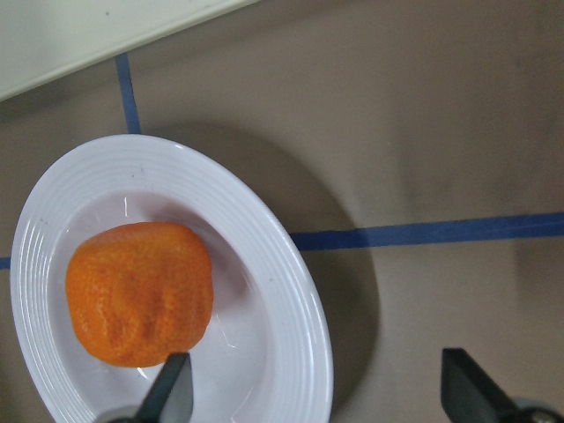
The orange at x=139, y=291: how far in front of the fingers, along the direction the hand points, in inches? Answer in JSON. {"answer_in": 1.1}
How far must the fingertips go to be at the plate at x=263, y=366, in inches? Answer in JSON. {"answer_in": 2.9}
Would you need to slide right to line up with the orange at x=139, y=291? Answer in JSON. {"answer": false}
